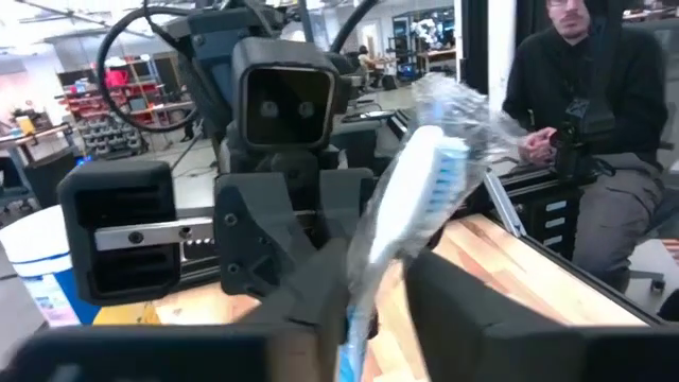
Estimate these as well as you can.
Depth-wise, the spot at <516, 257> exceeds the spot at <250, 209> by 45.5 centimetres.
The camera's distance to the spot at <403, 252> comes out to 8.5 centimetres.
From where the picture was taken, the spot at <331, 156> is about 17.3 centimetres away.
